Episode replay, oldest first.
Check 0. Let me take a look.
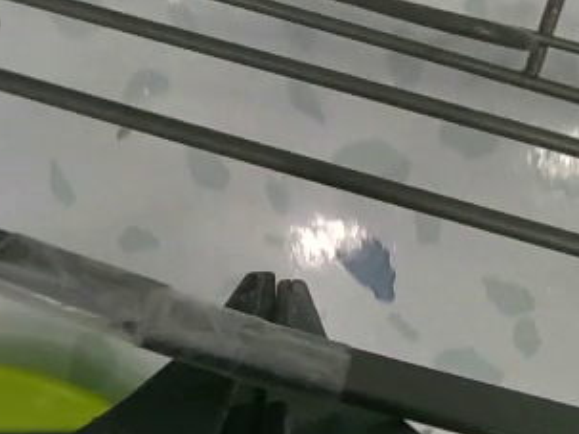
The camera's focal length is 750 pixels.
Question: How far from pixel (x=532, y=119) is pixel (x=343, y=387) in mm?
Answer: 117

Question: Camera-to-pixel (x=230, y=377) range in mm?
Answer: 94

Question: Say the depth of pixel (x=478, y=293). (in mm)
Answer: 201

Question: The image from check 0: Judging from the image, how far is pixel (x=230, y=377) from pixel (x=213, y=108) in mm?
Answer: 113

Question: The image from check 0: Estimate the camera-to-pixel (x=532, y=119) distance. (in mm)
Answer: 184

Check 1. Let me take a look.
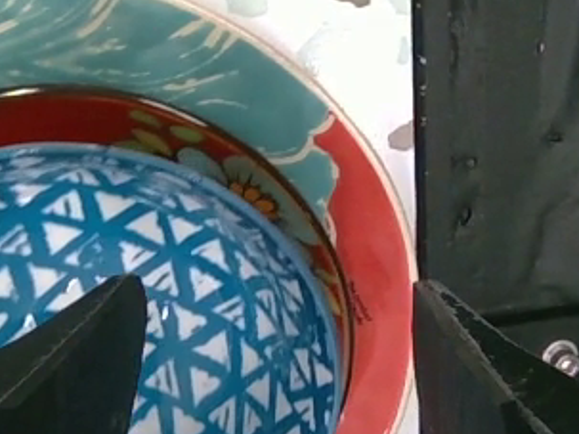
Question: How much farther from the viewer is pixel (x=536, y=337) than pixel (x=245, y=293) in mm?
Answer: 61

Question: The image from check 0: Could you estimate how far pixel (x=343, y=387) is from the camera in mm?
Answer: 91

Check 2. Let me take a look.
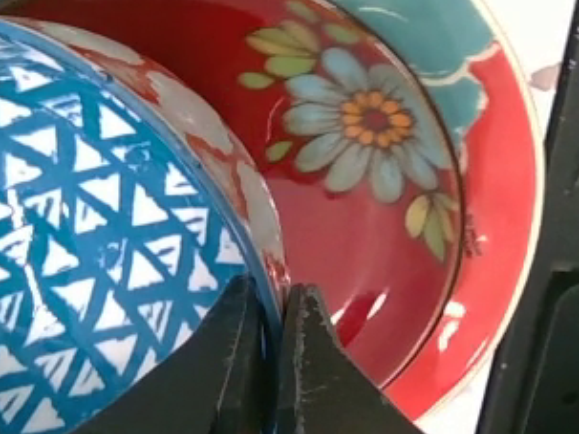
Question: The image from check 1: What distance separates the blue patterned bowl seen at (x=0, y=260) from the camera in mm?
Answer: 192

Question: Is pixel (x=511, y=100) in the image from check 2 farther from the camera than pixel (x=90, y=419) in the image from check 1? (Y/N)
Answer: Y

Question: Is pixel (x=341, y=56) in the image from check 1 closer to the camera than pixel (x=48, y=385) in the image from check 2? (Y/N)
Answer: N

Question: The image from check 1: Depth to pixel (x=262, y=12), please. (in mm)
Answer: 214

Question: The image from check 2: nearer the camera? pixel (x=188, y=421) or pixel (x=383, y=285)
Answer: pixel (x=188, y=421)

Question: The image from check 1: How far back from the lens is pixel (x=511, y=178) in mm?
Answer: 240

